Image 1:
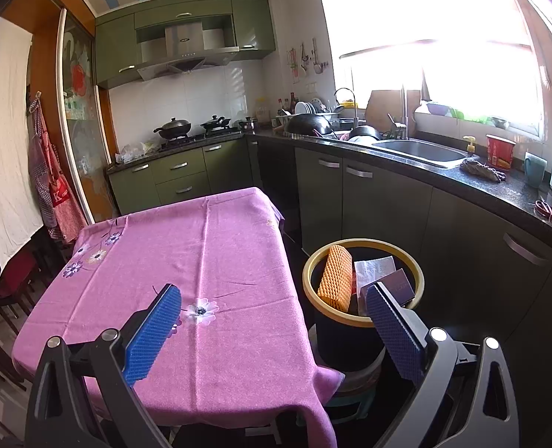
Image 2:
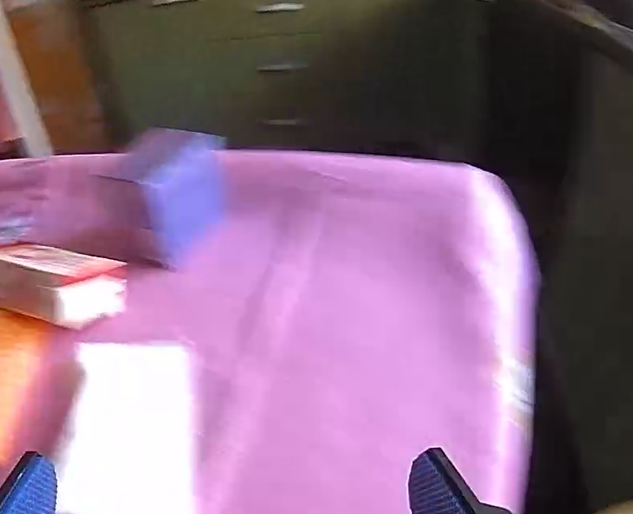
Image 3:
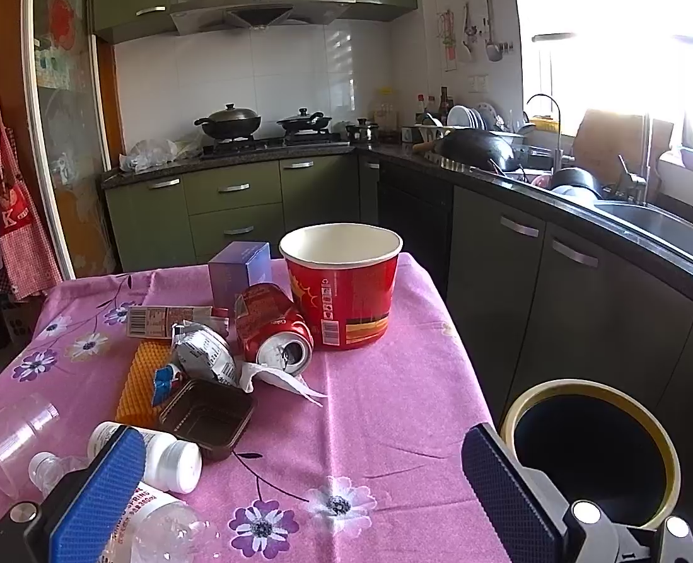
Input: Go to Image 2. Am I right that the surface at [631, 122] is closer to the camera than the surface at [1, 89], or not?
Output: yes
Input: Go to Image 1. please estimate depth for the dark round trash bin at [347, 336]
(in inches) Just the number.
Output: 14.5
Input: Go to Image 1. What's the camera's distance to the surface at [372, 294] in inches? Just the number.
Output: 4.1
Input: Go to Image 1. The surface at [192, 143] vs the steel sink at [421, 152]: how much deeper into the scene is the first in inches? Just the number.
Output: 35.5
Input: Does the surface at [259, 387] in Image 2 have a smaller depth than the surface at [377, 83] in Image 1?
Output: yes
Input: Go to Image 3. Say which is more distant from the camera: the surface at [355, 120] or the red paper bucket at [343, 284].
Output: surface at [355, 120]
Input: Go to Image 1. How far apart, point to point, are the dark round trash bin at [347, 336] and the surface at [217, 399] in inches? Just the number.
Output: 10.6
